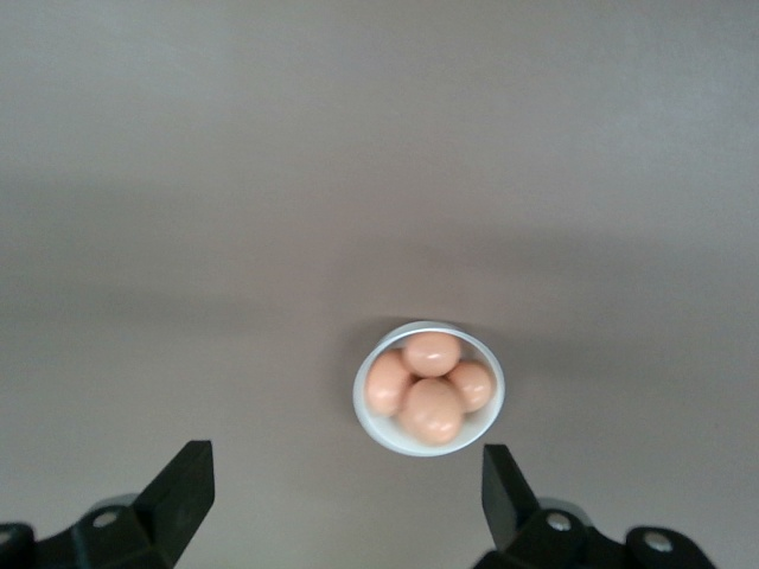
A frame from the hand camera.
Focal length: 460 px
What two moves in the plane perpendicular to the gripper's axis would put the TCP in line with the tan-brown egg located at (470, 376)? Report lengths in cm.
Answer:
It's 8.4cm right and 3.7cm down.
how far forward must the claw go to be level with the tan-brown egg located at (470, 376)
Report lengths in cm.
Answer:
Something like 20.5cm.
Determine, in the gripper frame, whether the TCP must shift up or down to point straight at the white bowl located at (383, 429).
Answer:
Move the gripper down.
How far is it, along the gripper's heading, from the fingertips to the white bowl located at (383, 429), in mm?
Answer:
Roughly 216mm.
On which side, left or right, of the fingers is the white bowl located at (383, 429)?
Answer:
I'm going with right.
